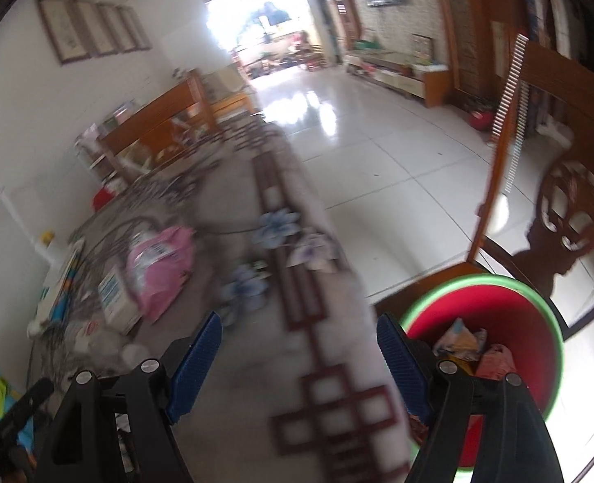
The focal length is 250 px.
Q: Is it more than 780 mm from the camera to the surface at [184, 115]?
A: yes
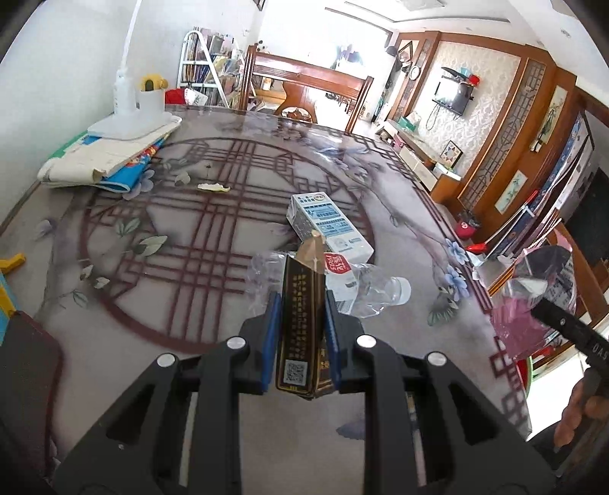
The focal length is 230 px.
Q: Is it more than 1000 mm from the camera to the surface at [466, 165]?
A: yes
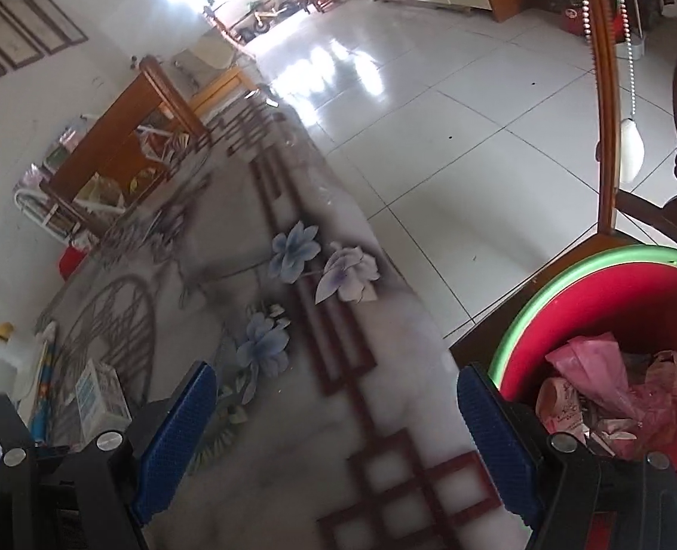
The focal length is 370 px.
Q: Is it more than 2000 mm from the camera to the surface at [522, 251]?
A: no
